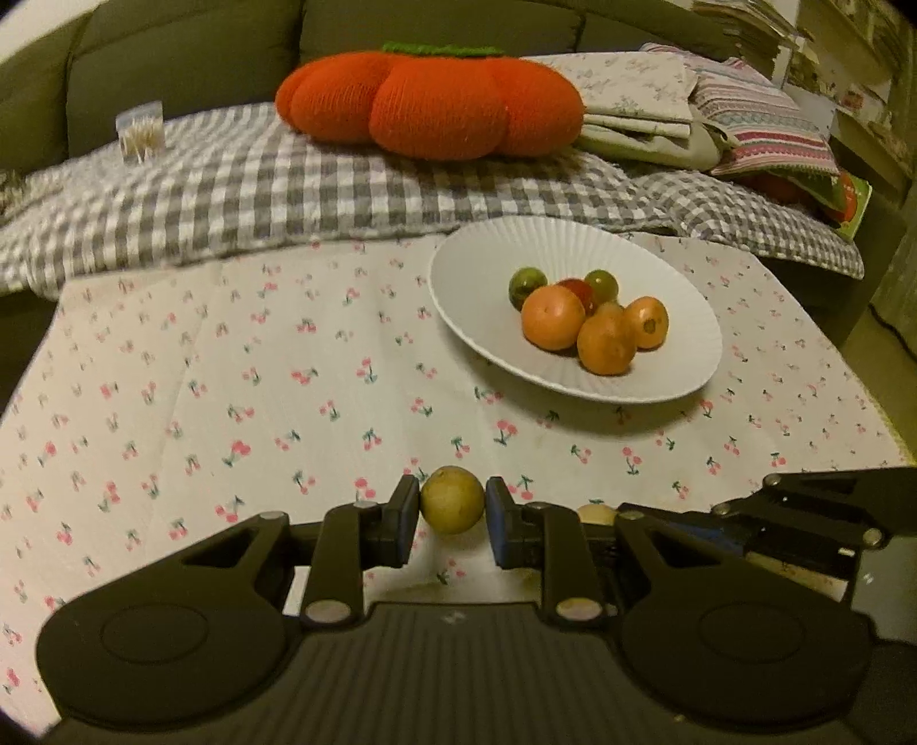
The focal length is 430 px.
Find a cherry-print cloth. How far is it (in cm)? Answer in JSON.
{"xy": [228, 356], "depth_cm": 26.2}
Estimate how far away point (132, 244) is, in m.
0.304
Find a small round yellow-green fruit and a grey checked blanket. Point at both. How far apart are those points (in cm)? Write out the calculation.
Small round yellow-green fruit: at (452, 500), depth ≈ 14.5 cm
Grey checked blanket: at (228, 189), depth ≈ 32.9 cm
Offset in the image plane ≈ 30.7 cm
Depth offset = 32.9 - 14.5 = 18.4 cm
Distance = sqrt(offset in the image plane^2 + depth offset^2) = sqrt(30.7^2 + 18.4^2) = 35.8 cm
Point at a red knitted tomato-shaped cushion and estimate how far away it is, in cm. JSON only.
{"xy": [430, 103], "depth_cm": 31.7}
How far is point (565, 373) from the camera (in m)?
0.237
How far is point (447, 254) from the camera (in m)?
0.294
